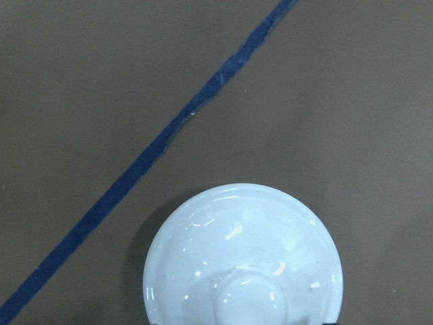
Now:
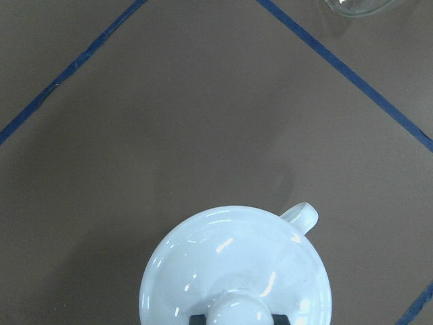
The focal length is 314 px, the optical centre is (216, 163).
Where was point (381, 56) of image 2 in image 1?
out of view
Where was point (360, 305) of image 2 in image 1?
out of view
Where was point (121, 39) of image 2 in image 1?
[294, 33]
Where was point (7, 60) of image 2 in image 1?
[100, 71]
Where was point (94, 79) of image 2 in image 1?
[254, 103]
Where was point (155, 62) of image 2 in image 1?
[355, 72]
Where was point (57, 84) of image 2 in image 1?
[192, 113]
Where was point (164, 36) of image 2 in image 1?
[366, 26]
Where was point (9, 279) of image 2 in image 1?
out of view
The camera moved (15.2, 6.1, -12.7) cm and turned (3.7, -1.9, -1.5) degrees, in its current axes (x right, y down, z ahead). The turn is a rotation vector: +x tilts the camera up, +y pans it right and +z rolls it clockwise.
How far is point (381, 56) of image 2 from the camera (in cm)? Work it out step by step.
Match in image 1: out of view, so can't triangulate
Depth by eye ≈ 31.2 cm
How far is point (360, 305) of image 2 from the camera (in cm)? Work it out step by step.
Match in image 1: out of view, so can't triangulate
Depth by eye ≈ 28.4 cm
